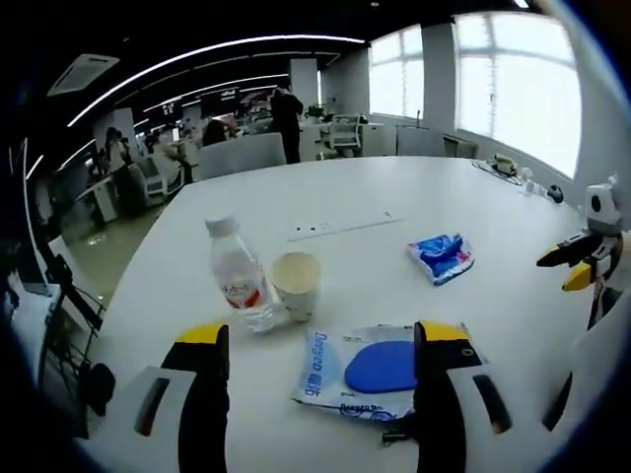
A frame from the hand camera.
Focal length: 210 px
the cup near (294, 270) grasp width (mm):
51
